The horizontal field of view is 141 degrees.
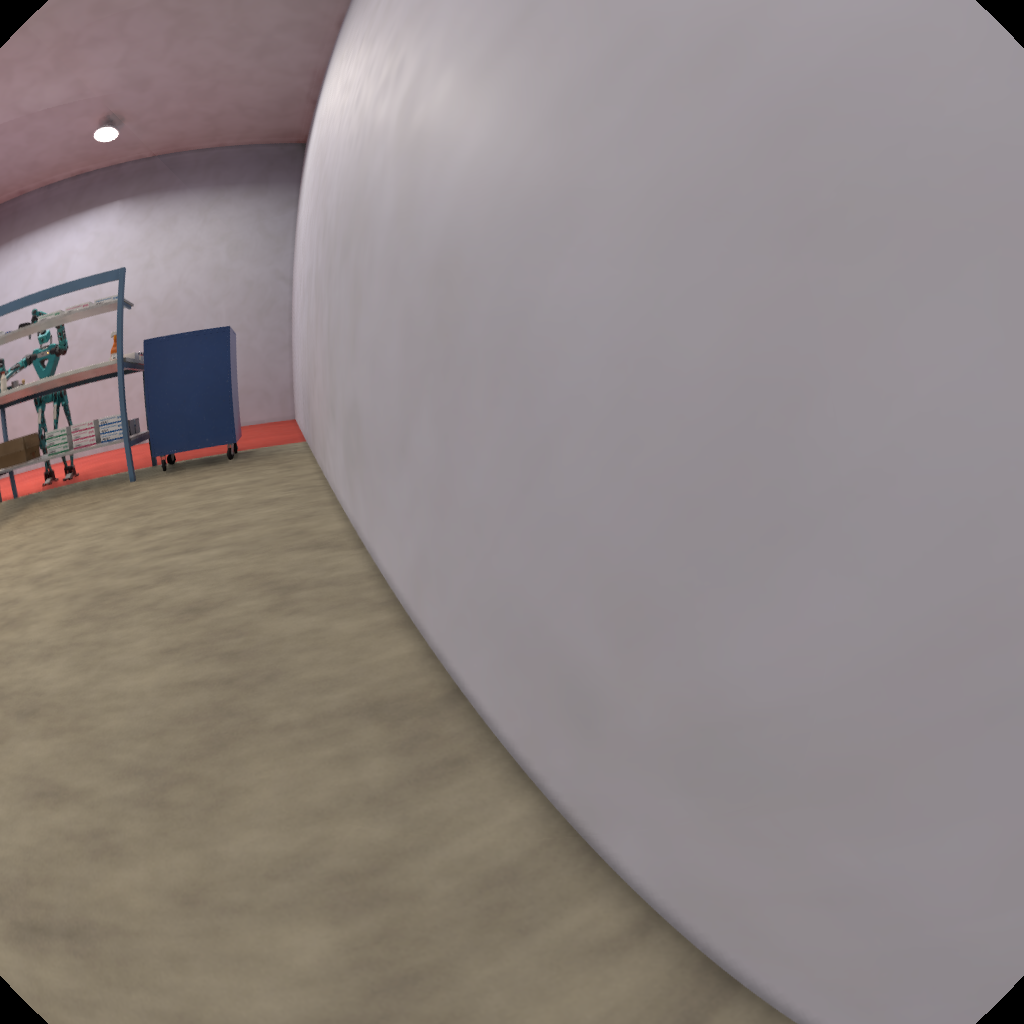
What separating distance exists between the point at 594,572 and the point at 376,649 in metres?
0.56

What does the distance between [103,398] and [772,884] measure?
23.507ft

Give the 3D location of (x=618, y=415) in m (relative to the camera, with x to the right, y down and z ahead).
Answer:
(0.067, -0.061, 0.253)

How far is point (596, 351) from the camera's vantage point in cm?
25.8

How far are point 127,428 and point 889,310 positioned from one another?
10.903 ft

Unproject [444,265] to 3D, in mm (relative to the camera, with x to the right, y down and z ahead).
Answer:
(-81, -295, 434)

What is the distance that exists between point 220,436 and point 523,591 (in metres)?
2.96

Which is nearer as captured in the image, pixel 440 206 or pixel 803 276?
pixel 803 276

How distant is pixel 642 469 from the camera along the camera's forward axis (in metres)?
0.24

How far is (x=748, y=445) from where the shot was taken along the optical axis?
17.9 cm

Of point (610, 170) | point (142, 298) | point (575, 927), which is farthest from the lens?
point (142, 298)

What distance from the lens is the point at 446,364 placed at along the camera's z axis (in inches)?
18.38

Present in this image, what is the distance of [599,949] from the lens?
9.13 inches

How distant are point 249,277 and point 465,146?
620.4cm

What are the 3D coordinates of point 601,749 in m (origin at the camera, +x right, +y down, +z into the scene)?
(0.079, 0.209, 0.320)

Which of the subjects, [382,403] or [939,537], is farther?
[382,403]

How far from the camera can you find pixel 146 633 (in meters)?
0.65

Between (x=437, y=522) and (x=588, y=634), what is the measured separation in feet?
1.04

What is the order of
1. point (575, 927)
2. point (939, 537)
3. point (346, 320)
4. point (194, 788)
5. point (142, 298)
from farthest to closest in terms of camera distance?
point (142, 298)
point (346, 320)
point (194, 788)
point (575, 927)
point (939, 537)

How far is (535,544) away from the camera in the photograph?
0.36 metres

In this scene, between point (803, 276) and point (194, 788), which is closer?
point (803, 276)

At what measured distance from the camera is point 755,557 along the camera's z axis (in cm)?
18.4

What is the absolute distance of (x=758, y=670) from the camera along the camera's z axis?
186 mm
